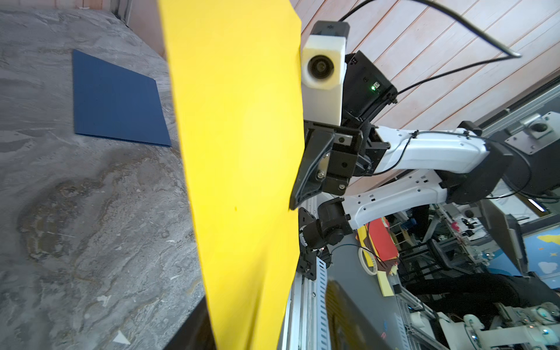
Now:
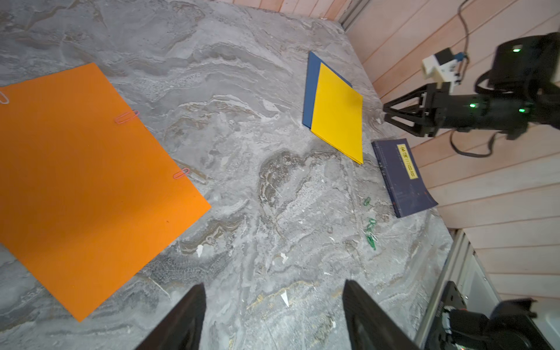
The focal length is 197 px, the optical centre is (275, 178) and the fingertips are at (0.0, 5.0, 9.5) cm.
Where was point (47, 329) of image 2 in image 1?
out of view
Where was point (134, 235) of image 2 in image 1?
out of view
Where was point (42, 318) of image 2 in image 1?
out of view
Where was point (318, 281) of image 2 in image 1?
[166, 291]
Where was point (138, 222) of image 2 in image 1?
out of view
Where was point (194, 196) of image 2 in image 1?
out of view
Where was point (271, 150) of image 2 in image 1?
[33, 191]
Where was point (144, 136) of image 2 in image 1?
out of view
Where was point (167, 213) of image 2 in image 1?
out of view
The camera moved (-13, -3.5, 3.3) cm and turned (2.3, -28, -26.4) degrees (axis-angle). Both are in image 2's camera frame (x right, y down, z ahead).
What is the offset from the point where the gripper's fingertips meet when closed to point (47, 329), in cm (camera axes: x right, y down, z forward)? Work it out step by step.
In image 1: out of view, so can't triangulate
Depth ≈ 16.1 cm
Right of the camera ≈ -18.7 cm
Down from the camera ≈ 11.6 cm
From the fingertips = (right, down, depth) − fingertips = (-18.7, 11.6, 16.1) − (0.0, 5.0, 9.5) = (-18.7, 6.6, 6.6) cm
Between the fingers? no
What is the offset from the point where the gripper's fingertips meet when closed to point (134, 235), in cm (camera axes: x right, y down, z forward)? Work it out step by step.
In image 1: out of view, so can't triangulate
Depth ≈ 20.6 cm
Right of the camera ≈ -14.8 cm
Down from the camera ≈ 5.5 cm
From the fingertips = (right, down, depth) − fingertips = (-14.8, 5.5, 20.6) − (0.0, 5.0, 9.5) = (-14.8, 0.5, 11.1) cm
Between the fingers? no
